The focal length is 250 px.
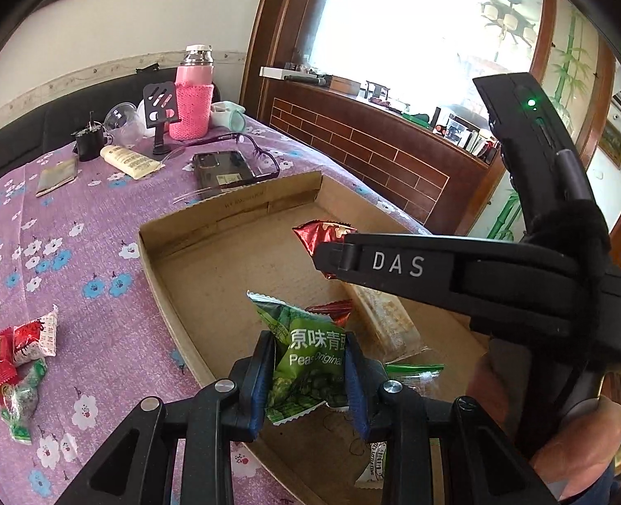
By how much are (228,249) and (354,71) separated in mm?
1437

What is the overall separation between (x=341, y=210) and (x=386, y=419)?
9.23 inches

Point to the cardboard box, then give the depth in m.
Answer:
[228,252], 0.209 m

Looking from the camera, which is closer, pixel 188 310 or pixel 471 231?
pixel 188 310

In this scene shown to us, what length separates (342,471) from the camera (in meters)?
0.102

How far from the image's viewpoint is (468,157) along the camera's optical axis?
25.85 inches

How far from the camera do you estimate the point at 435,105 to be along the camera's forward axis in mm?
948

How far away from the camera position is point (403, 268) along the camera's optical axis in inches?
2.60

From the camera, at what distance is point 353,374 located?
0.086 m

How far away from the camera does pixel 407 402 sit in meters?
0.066

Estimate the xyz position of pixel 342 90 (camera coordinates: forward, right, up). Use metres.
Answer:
(1.071, 0.160, 0.819)

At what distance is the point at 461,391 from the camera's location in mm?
150

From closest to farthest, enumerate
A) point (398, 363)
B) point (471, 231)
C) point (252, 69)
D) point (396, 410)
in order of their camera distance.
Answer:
point (396, 410), point (398, 363), point (471, 231), point (252, 69)

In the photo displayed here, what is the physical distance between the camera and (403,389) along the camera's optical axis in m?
0.072

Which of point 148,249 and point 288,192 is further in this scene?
point 288,192

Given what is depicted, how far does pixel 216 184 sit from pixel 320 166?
0.152 m

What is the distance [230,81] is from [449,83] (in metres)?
1.372

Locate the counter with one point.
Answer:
[64,244]

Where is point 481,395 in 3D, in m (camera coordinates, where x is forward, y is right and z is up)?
(0.069, 0.066, -0.053)
